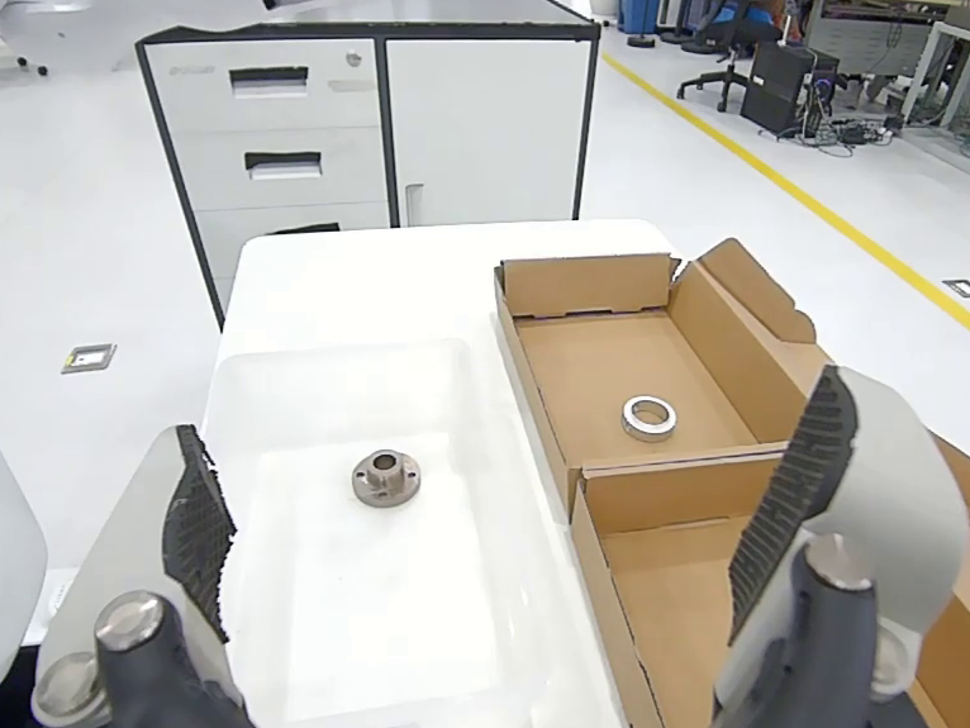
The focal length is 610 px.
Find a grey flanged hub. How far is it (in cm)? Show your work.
Location: (388, 476)
Edges: (352, 479), (421, 479)
Apparent size = 421 - 352 = 69 px
Physical size ≈ 5.5 cm
Distance = focal length * physical size / apparent size = 610 * 5.5 / 69 = 48.6 cm
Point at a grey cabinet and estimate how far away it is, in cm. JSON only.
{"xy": [372, 109], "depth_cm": 105.2}
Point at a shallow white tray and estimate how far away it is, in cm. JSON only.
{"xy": [296, 379], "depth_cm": 51.0}
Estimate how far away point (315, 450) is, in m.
0.536
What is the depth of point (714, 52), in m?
4.800
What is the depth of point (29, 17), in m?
0.466
